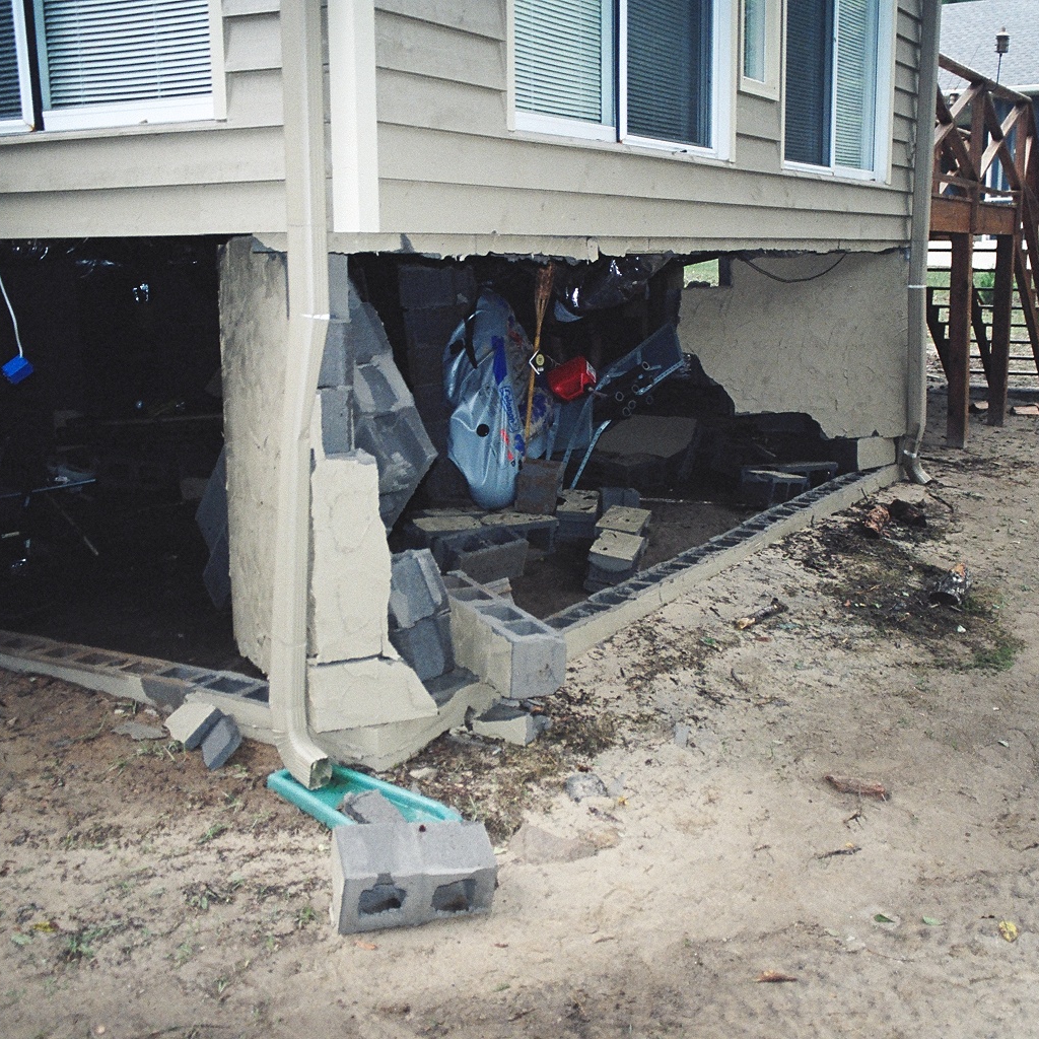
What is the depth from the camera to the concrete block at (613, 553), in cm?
707.4
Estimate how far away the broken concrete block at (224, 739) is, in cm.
469.9
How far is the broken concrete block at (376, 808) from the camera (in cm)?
412.9
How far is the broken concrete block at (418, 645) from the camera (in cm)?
498.4
